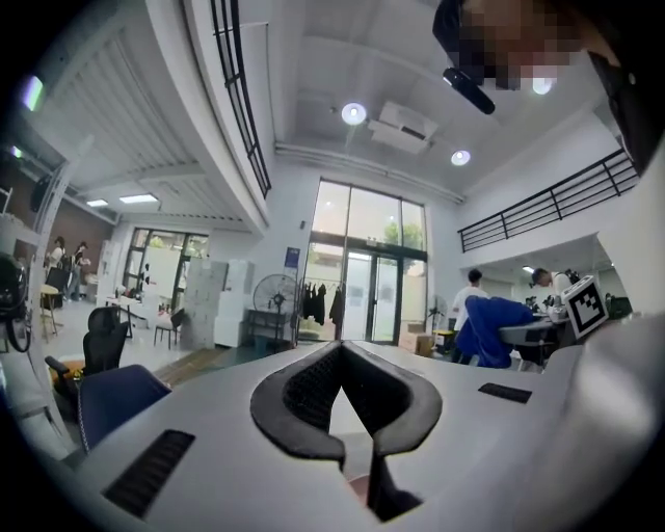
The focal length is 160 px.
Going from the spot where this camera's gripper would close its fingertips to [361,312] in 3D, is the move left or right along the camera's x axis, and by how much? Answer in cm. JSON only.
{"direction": "right", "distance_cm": 55.7}

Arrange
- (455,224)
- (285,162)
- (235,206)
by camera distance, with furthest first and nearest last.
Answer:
(455,224) > (285,162) > (235,206)

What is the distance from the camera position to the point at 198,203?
2426 millimetres

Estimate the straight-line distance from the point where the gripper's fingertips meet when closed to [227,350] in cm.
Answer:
321.4

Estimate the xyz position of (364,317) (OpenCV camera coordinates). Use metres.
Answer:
(0.644, 1.320, 3.790)

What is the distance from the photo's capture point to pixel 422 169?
4.534 m

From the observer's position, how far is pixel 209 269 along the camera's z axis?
2.611 m

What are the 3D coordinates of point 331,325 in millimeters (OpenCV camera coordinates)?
(-153, 1469, 3630)

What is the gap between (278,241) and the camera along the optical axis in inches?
134.00

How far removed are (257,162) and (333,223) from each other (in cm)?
226.0

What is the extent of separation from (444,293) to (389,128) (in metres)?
4.652

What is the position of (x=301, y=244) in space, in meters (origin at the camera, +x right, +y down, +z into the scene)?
(-0.831, -0.457, 3.515)

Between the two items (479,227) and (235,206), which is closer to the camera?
(235,206)

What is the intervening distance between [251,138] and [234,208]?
133.2cm

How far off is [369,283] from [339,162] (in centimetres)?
330.7

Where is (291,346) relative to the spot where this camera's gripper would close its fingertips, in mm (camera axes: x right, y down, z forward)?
(-938, 1575, 2741)

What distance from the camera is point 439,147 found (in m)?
3.617

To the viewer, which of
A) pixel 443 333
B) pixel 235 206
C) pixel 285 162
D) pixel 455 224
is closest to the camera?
pixel 235 206

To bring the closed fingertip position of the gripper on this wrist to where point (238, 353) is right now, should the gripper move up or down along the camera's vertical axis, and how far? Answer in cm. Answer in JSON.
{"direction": "down", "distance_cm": 145.4}

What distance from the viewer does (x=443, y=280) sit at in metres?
4.127

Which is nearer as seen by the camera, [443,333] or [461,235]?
[443,333]

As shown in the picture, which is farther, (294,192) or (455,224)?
(455,224)

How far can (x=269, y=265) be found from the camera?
3.252 metres

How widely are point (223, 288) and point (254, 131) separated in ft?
9.525

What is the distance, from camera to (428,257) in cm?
438.6

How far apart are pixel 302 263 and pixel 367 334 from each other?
2340mm

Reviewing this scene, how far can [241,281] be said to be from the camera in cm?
277.4
